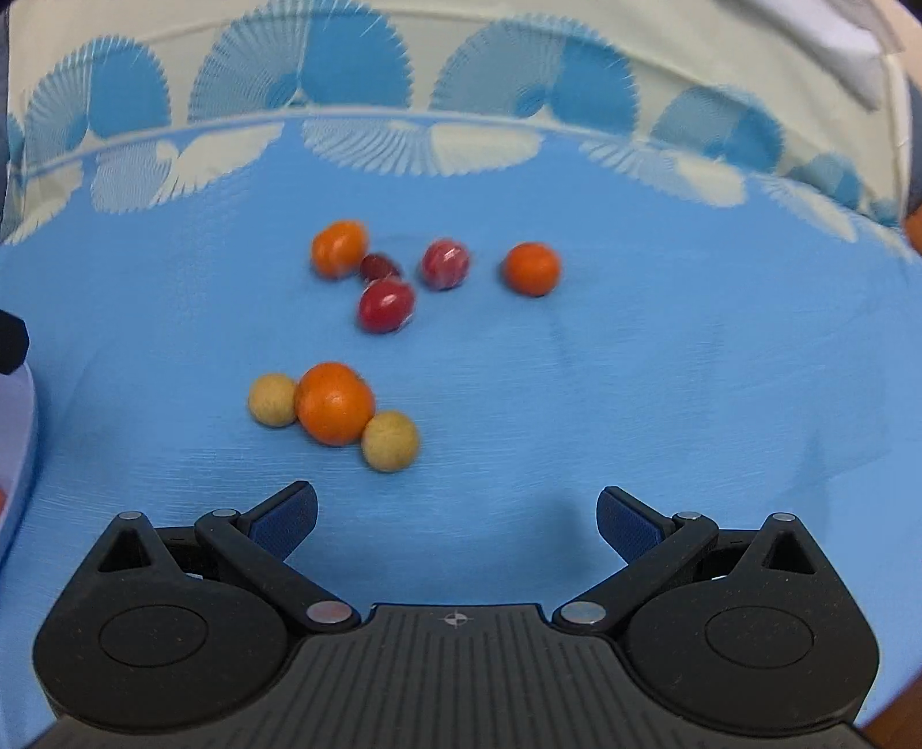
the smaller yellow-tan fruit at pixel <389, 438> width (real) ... 2.4cm
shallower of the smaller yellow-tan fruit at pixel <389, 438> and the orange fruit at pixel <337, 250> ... The smaller yellow-tan fruit
